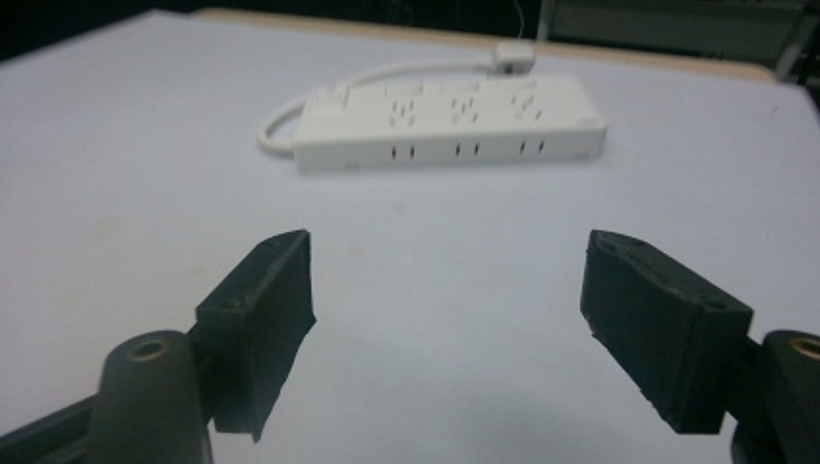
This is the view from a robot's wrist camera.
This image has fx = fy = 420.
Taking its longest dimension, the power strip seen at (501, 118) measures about 211 mm.
